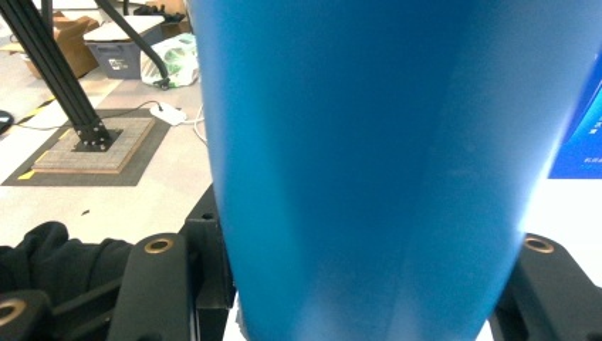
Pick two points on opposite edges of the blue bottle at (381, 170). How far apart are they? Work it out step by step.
Real size ~ 5.5 cm
Endpoints: (212, 170), (545, 170)
Apparent size = 545 - 212 = 333 px
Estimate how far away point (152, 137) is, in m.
1.582
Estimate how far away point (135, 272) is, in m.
0.065
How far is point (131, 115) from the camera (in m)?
1.753
